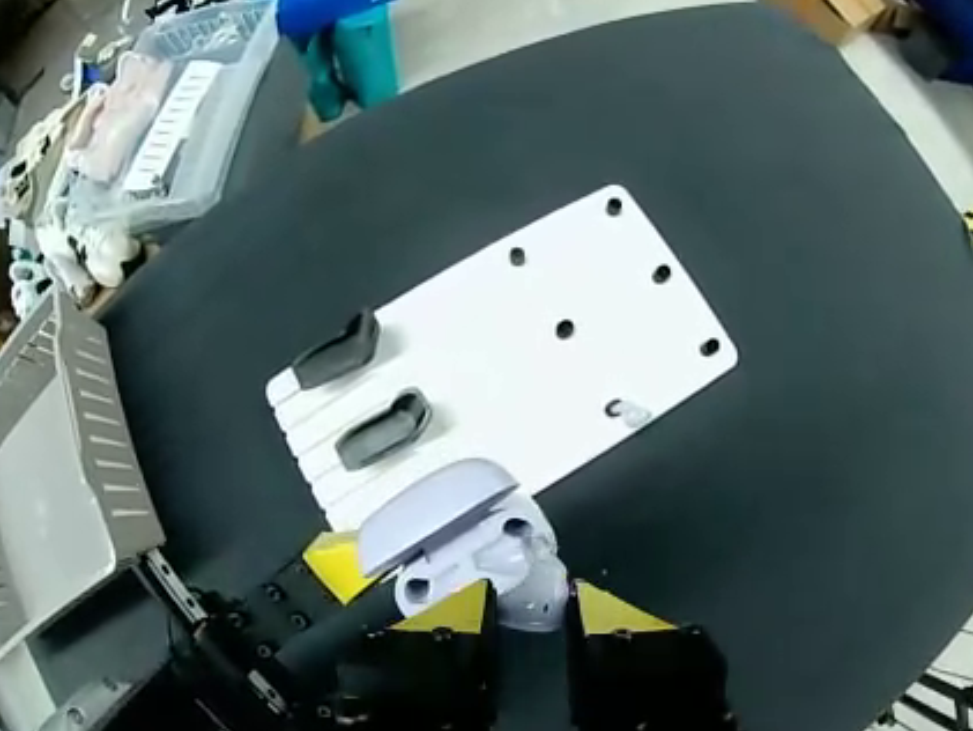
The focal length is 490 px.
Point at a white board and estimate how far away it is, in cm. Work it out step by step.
Pixel: (516, 350)
Opposite edges: (436, 275), (558, 478)
Apparent size = sqrt((558 - 436)^2 + (478 - 275)^2) = 237 px
Real size ≈ 15.8 cm
Depth = focal length * real size / apparent size = 490 * 15.8 / 237 = 32.7 cm
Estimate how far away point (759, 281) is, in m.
0.337
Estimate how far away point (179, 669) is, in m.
0.117
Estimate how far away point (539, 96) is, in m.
0.355
